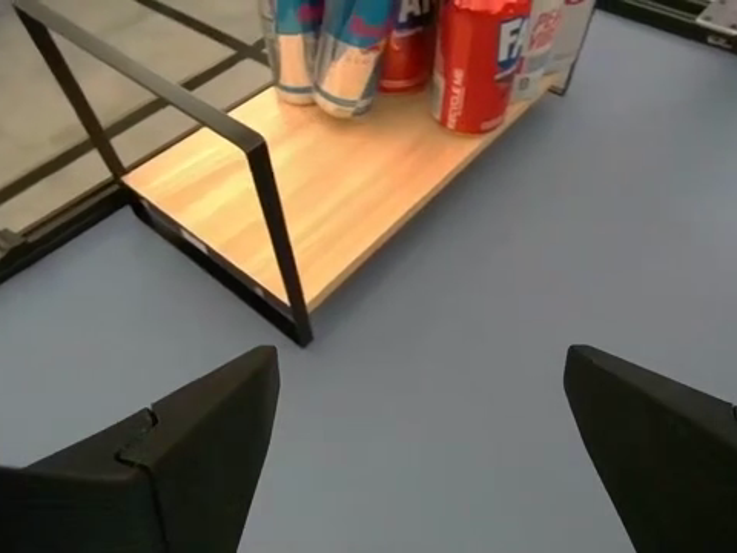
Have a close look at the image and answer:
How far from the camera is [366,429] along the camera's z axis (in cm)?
31.0

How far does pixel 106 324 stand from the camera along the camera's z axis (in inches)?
13.97

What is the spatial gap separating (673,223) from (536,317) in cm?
16.5

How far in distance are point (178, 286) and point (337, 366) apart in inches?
5.44

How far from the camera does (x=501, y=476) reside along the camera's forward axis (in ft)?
0.96

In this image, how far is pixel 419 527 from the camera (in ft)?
0.91

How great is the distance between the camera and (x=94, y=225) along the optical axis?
413 mm

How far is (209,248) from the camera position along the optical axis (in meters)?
0.34

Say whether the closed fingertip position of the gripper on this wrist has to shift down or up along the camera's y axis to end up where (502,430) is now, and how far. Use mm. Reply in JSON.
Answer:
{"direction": "down", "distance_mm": 77}

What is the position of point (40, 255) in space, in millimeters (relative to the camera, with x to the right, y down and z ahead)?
(-258, -16, 391)

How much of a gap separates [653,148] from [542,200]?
0.14 m

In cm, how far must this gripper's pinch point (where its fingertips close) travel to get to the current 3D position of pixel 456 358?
23.8

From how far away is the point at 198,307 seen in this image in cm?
36.3

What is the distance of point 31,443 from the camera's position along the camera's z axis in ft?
1.00

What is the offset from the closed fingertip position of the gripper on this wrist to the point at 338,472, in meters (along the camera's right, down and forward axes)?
(-0.030, 0.096, 0.185)

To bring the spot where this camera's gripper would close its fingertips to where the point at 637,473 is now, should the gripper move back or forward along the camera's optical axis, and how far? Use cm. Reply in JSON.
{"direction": "back", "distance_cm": 2.9}

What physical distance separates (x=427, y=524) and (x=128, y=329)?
0.788ft

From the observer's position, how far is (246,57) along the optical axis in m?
2.06

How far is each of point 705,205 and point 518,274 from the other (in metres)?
0.20

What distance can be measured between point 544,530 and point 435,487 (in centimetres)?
6.5

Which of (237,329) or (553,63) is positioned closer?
(237,329)

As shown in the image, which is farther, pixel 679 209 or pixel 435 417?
pixel 679 209

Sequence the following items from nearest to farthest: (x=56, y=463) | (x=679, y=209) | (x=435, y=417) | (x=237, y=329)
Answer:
(x=56, y=463)
(x=435, y=417)
(x=237, y=329)
(x=679, y=209)

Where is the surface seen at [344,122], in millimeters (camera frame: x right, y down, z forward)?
(-20, -130, 420)

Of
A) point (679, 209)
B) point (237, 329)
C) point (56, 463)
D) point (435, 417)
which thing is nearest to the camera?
point (56, 463)

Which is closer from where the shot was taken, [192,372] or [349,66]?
[192,372]

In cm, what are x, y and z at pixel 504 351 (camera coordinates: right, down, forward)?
(9.4, 5.2, 34.3)
